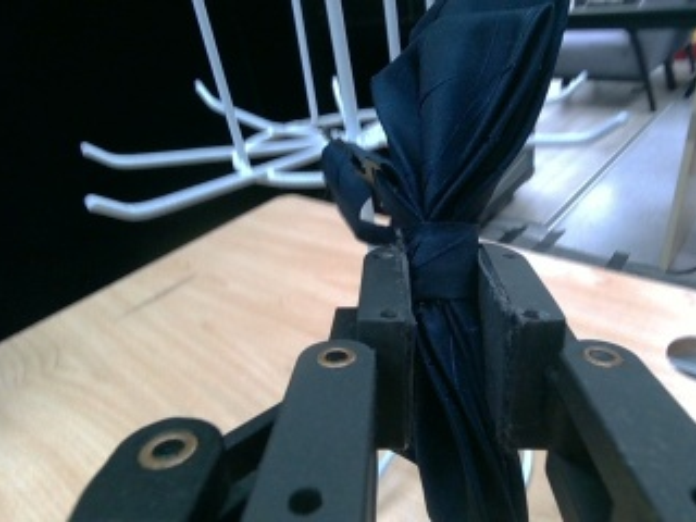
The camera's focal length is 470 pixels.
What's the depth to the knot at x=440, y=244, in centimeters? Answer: 10.0
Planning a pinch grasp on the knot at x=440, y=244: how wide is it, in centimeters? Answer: 1.4
